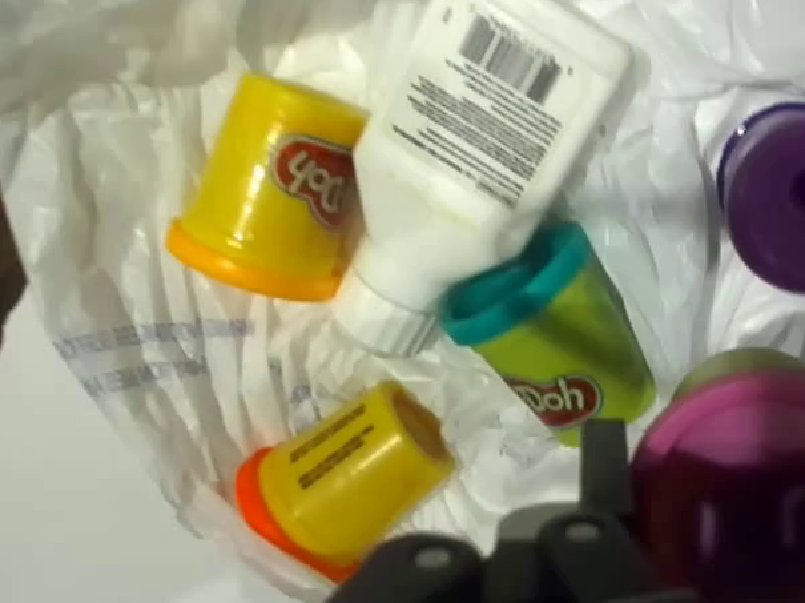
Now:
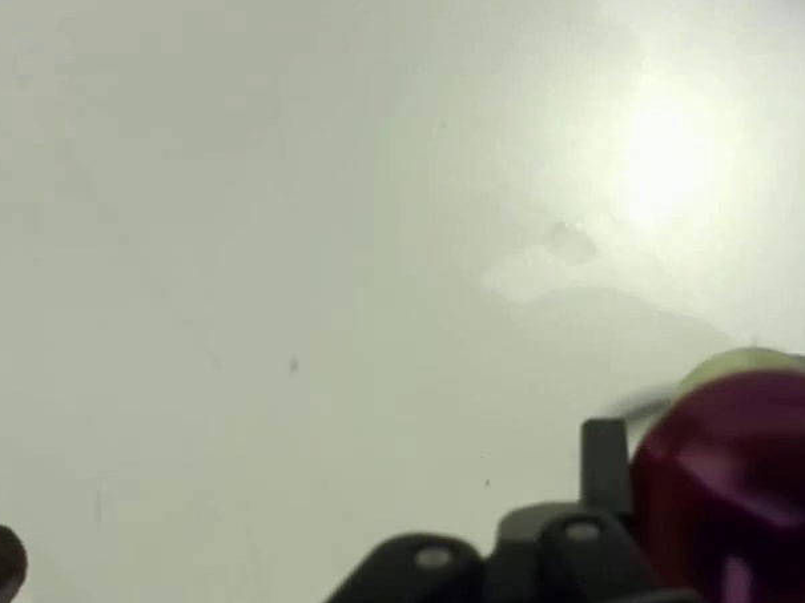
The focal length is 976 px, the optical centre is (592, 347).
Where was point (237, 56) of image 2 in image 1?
out of view
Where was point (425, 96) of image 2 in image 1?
out of view
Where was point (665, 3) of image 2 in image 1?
out of view
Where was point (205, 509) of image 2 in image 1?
out of view
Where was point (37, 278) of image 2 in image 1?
out of view
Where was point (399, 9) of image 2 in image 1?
out of view
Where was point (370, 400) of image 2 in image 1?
out of view
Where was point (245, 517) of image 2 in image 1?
out of view
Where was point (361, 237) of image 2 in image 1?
out of view
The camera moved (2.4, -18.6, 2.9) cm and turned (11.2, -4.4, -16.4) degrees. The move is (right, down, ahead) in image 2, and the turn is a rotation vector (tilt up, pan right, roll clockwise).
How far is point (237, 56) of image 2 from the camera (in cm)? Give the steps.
Match in image 1: out of view, so can't triangulate
Estimated depth ≈ 27.8 cm
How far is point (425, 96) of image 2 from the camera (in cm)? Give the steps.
Match in image 1: out of view, so can't triangulate
Estimated depth ≈ 26.7 cm
